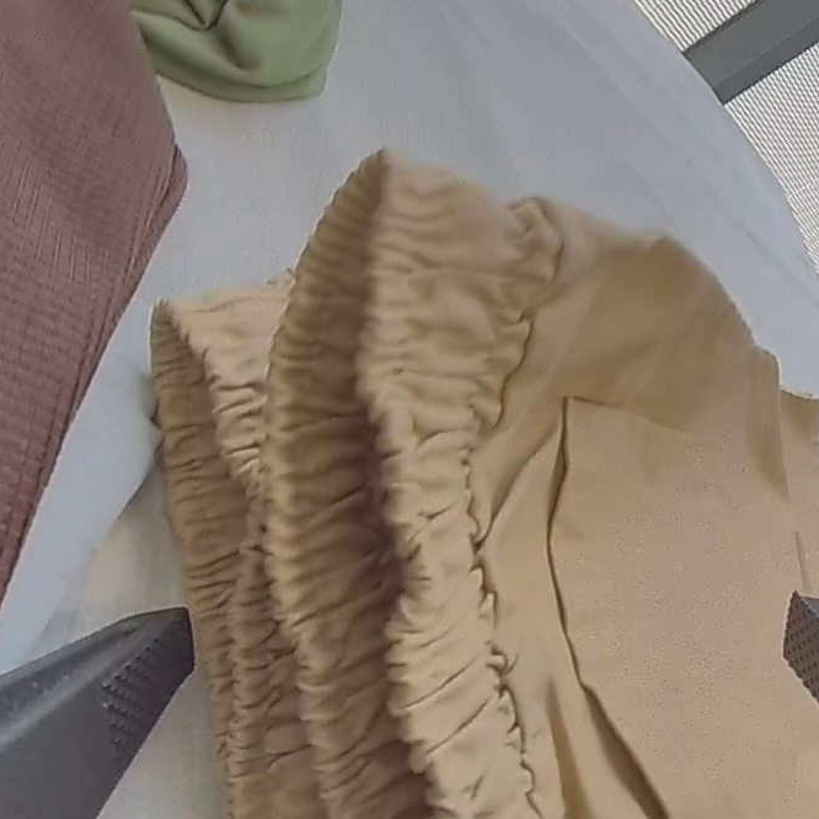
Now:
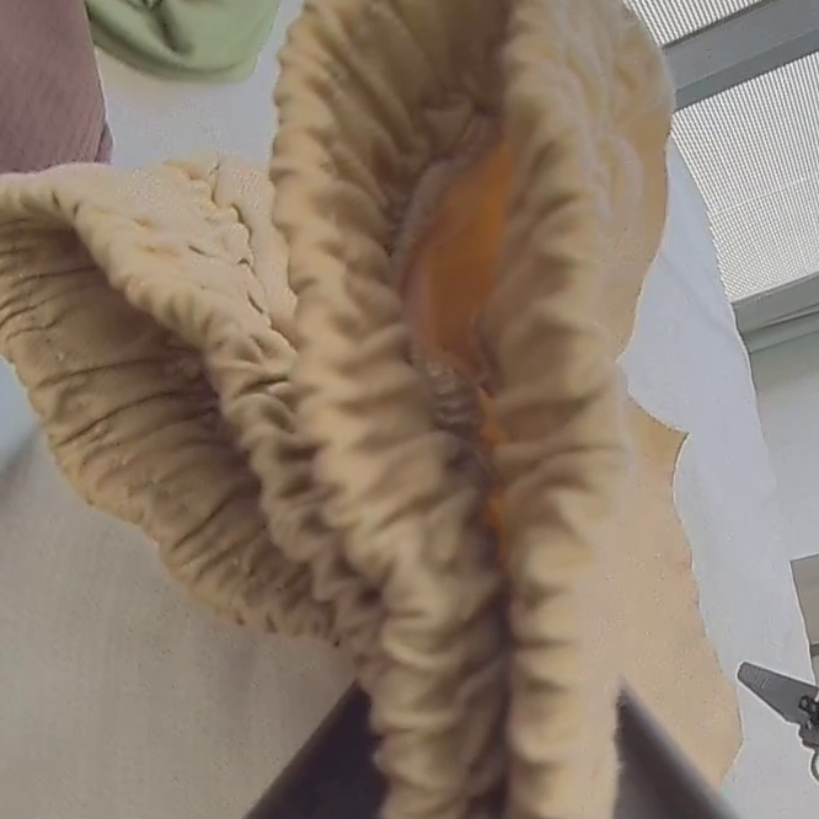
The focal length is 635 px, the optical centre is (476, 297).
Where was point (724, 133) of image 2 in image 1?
[783, 115]
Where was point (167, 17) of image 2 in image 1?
[227, 33]
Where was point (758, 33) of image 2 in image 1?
[798, 8]
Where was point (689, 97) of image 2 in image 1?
[742, 85]
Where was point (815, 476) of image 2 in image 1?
out of view
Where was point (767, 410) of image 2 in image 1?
out of view
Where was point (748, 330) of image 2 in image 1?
out of view
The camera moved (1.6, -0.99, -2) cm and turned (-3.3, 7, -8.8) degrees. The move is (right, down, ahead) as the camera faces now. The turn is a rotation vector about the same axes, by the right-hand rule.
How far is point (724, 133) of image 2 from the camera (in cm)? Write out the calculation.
Same point in image 1: (783, 115)
Lens distortion: too large to triangulate
Depth ≈ 158.4 cm
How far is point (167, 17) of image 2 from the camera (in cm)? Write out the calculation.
Same point in image 1: (227, 33)
Lens distortion: too large to triangulate
Depth ≈ 16.5 cm
